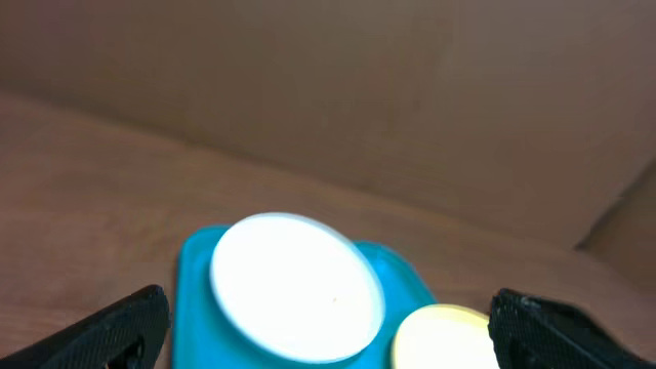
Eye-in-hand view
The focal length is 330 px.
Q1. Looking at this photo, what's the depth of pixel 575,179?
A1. 0.804m

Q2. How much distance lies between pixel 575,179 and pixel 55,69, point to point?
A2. 1.067m

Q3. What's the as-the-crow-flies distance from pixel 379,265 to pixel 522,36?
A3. 0.486m

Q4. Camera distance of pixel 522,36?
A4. 0.591m

